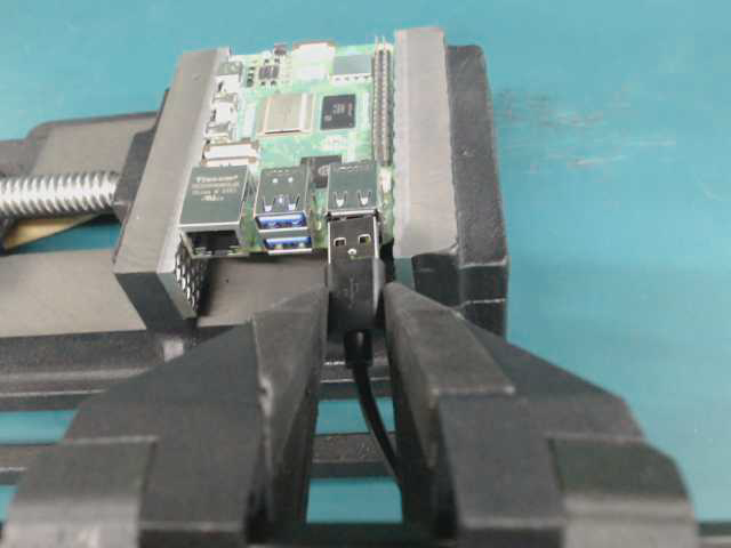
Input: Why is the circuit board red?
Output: It isn't red; it's green.
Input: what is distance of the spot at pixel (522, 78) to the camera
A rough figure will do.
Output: 34 centimetres.
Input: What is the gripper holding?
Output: A black USB plug.
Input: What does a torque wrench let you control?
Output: How tightly a fastener is turned.
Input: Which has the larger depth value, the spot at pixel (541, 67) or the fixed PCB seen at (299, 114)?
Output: The spot at pixel (541, 67).
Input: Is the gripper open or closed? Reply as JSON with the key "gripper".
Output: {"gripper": "closed"}
